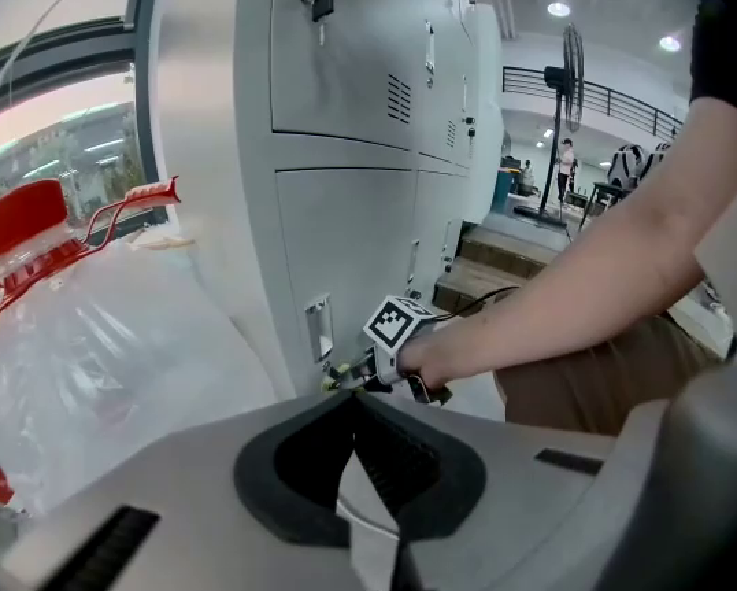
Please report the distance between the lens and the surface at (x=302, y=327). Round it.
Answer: 24 centimetres
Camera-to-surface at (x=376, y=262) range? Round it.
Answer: 34 centimetres
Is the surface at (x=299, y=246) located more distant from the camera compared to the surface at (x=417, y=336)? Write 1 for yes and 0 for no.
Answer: 0
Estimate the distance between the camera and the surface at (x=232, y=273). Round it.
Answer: 21 centimetres
